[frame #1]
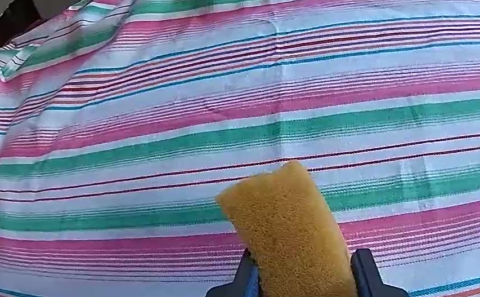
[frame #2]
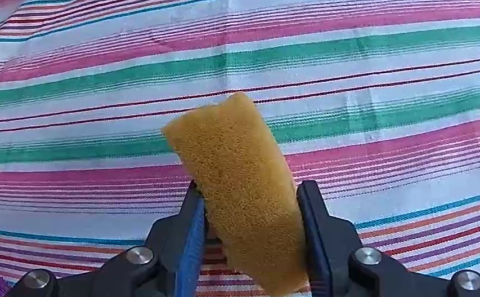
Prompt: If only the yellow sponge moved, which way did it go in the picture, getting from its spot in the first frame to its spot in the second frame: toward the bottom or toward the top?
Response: toward the top

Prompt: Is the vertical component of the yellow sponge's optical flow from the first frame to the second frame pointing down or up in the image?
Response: up

